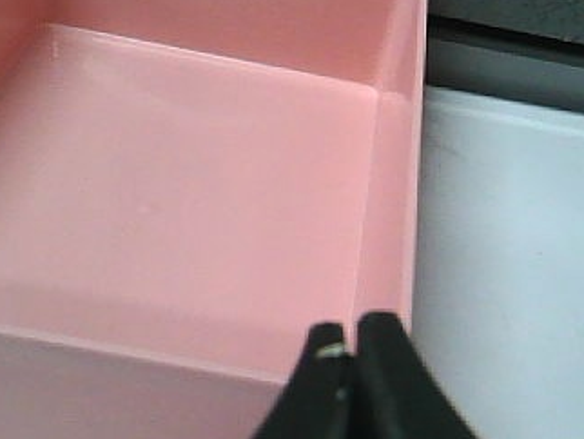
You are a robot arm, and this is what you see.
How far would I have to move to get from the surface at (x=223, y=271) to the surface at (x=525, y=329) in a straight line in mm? 151
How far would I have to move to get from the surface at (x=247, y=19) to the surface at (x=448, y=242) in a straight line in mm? 189
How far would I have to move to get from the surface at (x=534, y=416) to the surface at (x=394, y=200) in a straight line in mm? 120
